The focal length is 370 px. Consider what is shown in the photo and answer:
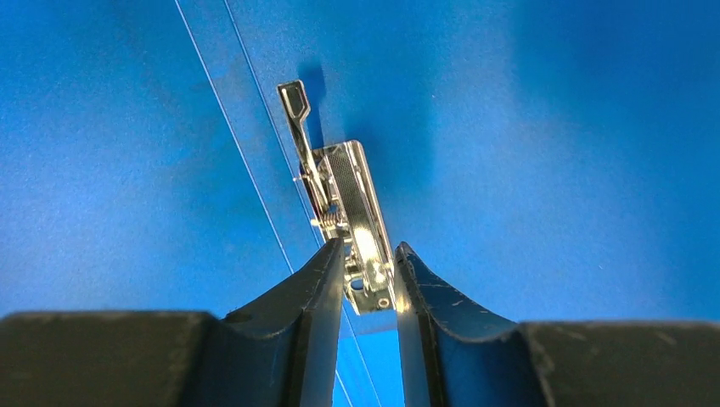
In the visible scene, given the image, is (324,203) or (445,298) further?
(324,203)

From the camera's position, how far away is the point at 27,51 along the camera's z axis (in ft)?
0.477

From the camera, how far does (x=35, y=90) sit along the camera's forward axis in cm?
15.1

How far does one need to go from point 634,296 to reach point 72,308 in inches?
13.02

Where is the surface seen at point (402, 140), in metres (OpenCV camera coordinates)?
(0.017, -0.030, 0.174)

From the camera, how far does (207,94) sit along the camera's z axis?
0.518 ft

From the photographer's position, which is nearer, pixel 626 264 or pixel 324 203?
pixel 324 203

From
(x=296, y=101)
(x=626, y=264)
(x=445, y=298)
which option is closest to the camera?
(x=445, y=298)

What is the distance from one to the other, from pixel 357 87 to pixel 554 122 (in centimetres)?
9.7

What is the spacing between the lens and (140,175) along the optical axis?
17.0cm

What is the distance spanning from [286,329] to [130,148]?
0.146m

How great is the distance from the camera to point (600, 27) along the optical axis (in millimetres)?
160

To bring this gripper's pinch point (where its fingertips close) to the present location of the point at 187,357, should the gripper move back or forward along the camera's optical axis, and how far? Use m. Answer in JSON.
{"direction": "back", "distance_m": 0.117}

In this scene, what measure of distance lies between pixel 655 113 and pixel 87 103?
26.3 centimetres

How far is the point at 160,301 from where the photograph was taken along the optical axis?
200 mm

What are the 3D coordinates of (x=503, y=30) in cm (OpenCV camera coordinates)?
(6.0, -7.5, 15.8)

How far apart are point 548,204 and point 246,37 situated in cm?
16.8

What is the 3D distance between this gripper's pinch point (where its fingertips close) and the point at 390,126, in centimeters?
6.0

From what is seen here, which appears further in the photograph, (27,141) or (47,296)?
(47,296)

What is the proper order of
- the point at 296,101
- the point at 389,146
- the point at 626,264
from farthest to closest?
the point at 626,264 > the point at 389,146 > the point at 296,101

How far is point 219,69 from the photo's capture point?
0.507ft

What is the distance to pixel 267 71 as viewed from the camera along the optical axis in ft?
0.513

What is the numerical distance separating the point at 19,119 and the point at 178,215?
75 mm

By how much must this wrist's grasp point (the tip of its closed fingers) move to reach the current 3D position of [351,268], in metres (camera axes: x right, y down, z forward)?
(-0.008, 0.013, 0.036)

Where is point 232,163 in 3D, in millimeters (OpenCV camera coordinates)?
(-63, -19, 172)

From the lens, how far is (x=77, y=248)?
0.183 m

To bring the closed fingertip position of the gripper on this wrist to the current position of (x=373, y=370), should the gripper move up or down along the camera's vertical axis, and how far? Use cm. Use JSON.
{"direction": "down", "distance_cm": 8.8}
